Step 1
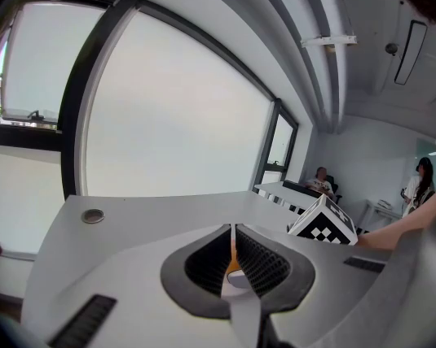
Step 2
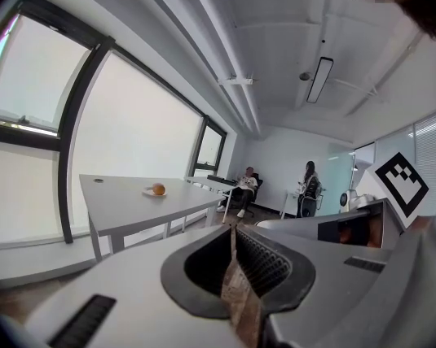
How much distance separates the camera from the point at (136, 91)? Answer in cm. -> roughly 88.3 cm
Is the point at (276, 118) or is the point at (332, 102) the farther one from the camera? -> the point at (276, 118)
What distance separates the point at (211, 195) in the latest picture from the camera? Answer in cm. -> roughly 96.3 cm
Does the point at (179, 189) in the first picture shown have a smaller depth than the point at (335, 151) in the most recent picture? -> yes
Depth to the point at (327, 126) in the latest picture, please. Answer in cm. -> roughly 221.2 cm
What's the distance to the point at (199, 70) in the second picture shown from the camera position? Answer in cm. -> roughly 101.3 cm
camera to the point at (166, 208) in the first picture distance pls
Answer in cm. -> roughly 41.7 cm
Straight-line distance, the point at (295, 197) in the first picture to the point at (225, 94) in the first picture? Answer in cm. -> roughly 104.8 cm
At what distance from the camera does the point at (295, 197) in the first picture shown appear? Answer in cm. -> roughly 93.4 cm
